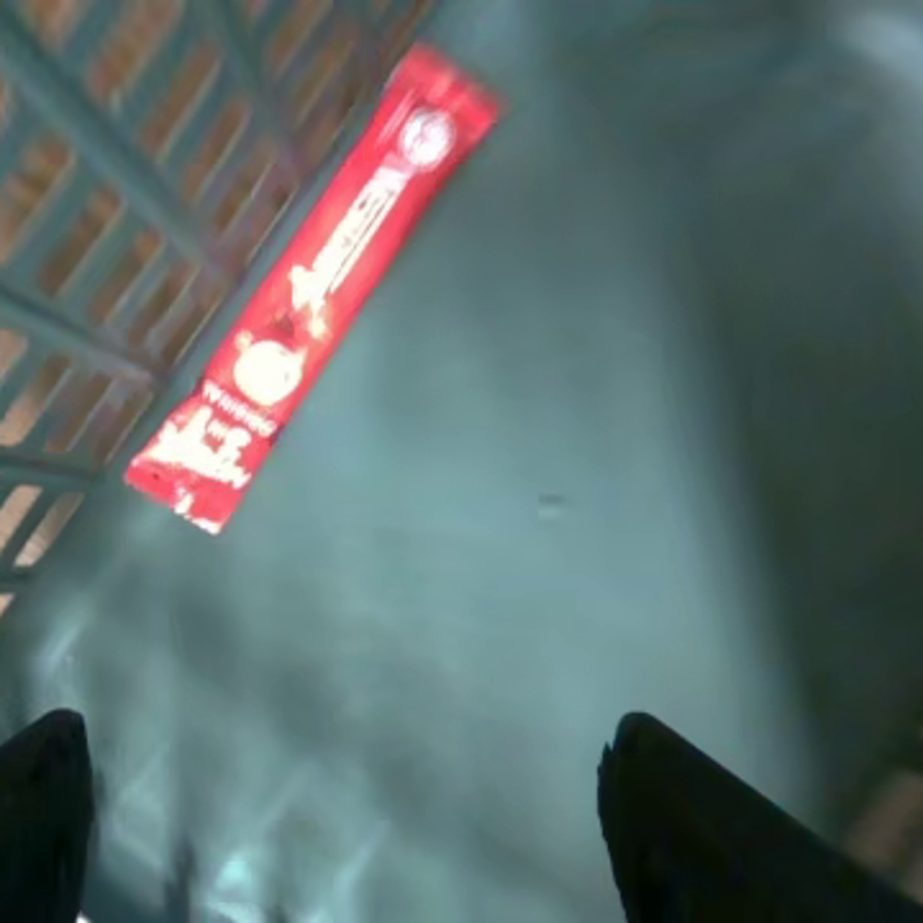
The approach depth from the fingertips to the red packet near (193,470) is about 15 cm.
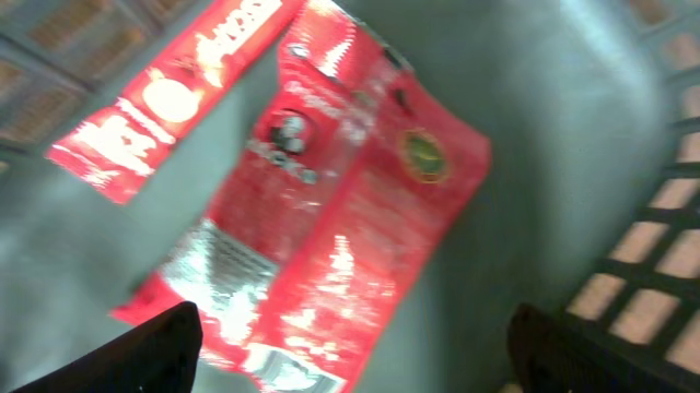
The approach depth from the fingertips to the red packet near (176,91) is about 8 cm.
